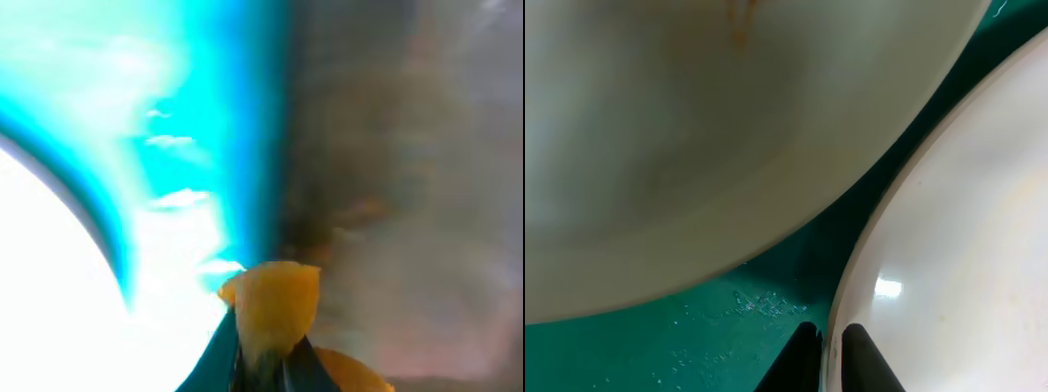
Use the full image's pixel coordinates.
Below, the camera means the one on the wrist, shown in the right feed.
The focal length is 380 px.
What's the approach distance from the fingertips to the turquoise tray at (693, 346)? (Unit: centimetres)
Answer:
0.7 cm
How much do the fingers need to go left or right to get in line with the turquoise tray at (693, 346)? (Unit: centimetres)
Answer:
left 3.8 cm
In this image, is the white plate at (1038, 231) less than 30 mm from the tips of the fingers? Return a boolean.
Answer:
false
